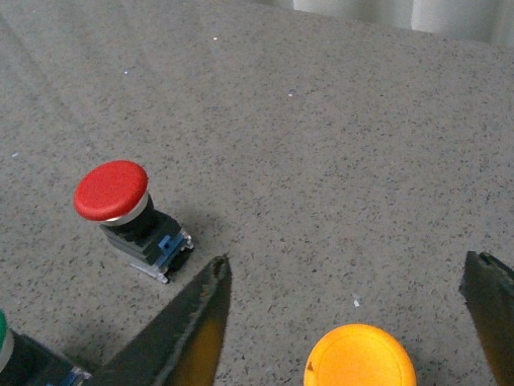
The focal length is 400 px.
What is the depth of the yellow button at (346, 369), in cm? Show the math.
Physical size ≈ 3.8 cm
Opposite edges: (306, 369), (414, 369)
Size in the image = 414 - 306 = 108 px
Depth = focal length × physical size / size in the image = 400 × 3.8 / 108 = 14.1 cm
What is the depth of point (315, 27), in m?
0.440
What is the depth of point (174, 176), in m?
0.315
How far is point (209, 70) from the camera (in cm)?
40.8
